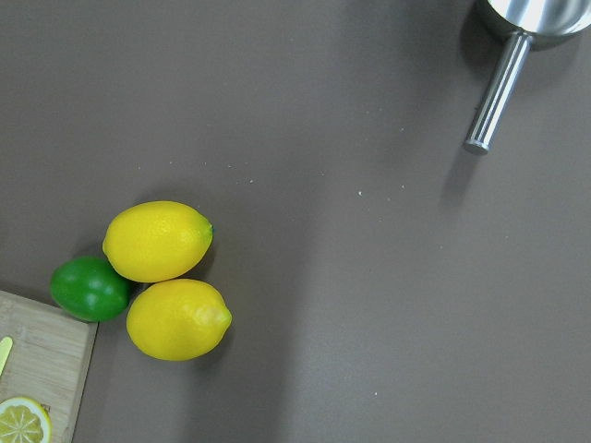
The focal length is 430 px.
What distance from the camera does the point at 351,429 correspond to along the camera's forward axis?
14.71 inches

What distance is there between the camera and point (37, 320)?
39.5 cm

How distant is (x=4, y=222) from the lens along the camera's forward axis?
413mm

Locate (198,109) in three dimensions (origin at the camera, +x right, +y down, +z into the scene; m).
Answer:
(-0.090, -0.101, 0.390)

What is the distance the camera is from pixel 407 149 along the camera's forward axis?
0.369m

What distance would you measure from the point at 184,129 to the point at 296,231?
0.140 metres

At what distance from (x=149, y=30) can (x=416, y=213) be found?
29.6cm

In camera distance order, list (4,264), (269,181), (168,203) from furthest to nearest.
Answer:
(4,264), (269,181), (168,203)

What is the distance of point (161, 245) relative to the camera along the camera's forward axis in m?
0.337

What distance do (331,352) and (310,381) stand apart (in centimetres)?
3.2

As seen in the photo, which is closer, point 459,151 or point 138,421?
point 459,151

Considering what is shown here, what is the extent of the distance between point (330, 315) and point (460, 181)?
161 millimetres

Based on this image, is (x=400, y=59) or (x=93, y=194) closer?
(x=400, y=59)

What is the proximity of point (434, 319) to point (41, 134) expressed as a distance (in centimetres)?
40.2

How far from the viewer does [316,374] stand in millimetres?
377

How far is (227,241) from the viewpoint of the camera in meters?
0.387

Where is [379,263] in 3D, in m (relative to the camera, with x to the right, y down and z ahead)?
(0.072, 0.038, 0.371)

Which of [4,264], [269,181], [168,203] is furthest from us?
[4,264]

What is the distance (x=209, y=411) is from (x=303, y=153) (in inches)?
9.78

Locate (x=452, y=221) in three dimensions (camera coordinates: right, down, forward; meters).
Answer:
(0.133, 0.002, 0.364)

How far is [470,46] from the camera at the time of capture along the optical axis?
363 mm

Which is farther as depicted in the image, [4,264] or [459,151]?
[4,264]

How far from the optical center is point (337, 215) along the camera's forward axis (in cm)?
37.6
